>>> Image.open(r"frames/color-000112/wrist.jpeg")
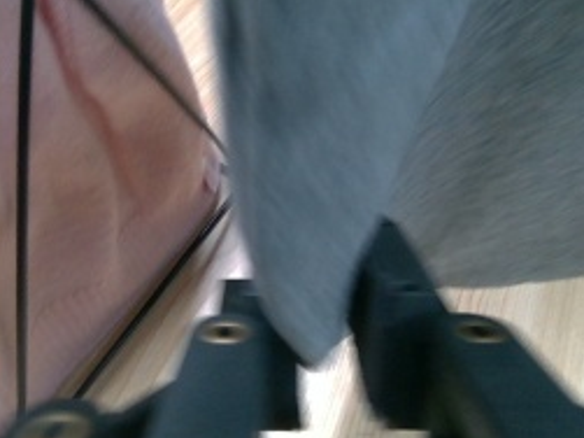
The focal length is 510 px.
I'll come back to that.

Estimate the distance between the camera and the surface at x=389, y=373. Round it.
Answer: I'd estimate 3 inches.
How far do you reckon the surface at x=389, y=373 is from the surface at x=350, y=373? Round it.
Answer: Estimated: 7 inches.
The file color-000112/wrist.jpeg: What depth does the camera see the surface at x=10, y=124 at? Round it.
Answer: Depth: 6 inches.
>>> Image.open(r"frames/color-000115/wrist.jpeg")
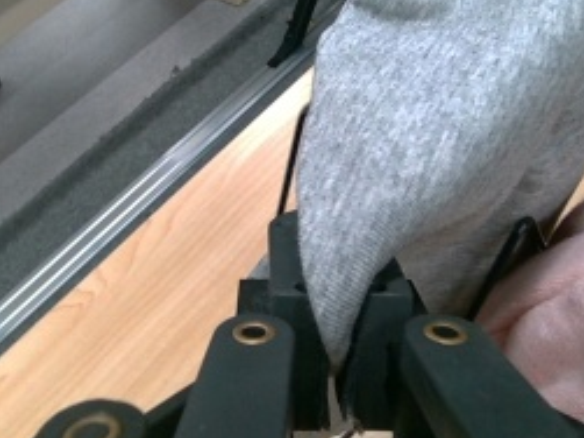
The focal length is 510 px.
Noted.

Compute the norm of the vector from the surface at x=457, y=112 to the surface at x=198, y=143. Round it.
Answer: Just about 49 inches.
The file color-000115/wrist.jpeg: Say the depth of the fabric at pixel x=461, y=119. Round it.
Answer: 3 inches.
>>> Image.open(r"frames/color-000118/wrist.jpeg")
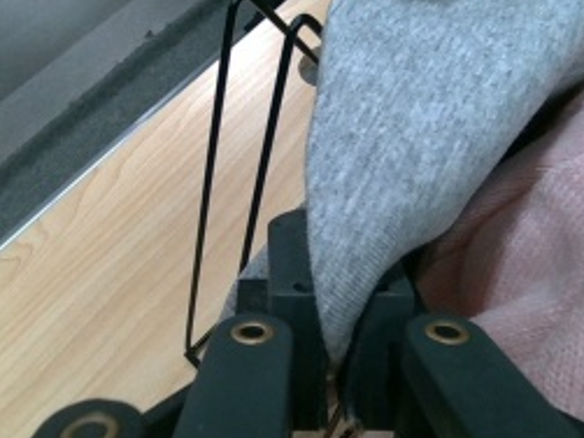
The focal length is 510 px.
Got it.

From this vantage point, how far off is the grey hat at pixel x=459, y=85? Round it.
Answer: That's 3 inches.
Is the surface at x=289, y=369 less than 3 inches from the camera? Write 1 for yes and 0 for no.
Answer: 1
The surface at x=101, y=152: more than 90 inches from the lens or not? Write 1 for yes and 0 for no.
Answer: 0
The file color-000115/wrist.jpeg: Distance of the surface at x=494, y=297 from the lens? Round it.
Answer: Close to 7 inches.
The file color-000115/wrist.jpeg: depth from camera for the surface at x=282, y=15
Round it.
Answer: I'd say 61 inches.
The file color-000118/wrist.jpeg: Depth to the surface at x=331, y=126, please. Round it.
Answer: Roughly 3 inches.
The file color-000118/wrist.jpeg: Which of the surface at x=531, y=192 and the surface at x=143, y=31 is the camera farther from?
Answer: Probably the surface at x=143, y=31.
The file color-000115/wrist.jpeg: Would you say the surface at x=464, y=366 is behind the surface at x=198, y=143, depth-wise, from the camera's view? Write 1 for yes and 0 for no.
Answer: 0
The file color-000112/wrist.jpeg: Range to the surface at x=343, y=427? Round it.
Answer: 9 inches, roughly.
